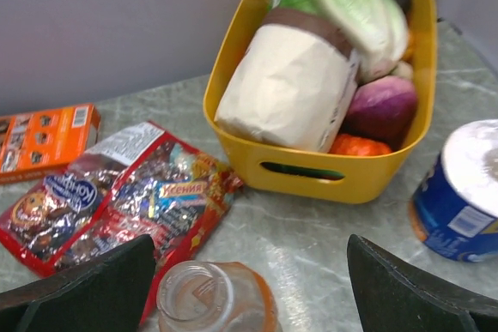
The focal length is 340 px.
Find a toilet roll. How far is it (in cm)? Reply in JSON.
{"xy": [482, 190], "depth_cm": 27.2}
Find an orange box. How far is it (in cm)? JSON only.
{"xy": [36, 139], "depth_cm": 44.5}
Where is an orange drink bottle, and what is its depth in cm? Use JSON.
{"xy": [221, 322], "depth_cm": 14.1}
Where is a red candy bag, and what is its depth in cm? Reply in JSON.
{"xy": [109, 203], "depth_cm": 34.9}
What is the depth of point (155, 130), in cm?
38.7
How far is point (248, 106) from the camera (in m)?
0.283
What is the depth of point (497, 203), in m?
0.266
